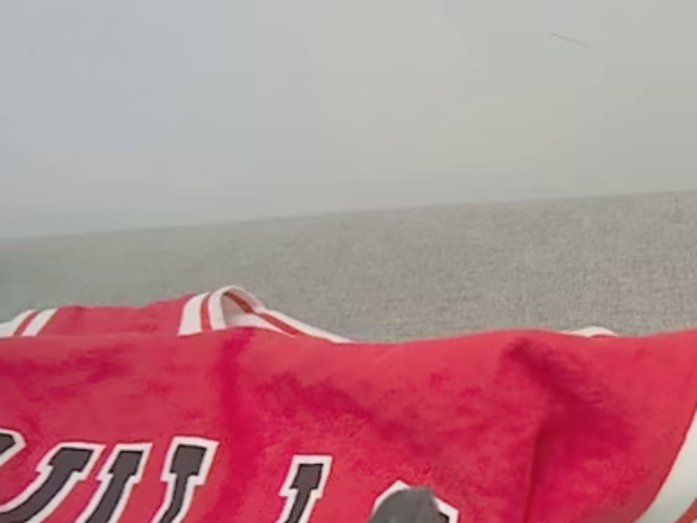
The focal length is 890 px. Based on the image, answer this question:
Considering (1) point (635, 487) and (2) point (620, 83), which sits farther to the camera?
(2) point (620, 83)

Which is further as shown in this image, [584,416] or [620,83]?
[620,83]

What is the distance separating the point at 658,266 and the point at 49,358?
21.7 cm

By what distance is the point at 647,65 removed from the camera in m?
0.57

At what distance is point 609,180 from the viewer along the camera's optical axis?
616mm

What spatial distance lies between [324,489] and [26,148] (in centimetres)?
55.2

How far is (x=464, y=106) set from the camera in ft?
2.03

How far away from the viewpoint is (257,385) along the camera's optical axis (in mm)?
246

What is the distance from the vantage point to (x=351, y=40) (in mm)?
616

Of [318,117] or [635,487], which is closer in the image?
[635,487]

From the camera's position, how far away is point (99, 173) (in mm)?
717

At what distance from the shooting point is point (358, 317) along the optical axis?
14.28 inches

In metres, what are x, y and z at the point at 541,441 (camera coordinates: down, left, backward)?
(0.040, -0.042, -0.196)

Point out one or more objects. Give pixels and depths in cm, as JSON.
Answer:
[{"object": "garment", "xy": [171, 487], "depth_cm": 24.5}]

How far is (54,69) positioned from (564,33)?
0.34m

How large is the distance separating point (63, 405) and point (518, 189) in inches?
16.83

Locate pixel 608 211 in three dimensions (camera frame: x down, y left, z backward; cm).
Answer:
(-2.5, -11.9, -40.8)

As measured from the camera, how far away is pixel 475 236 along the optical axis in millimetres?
411
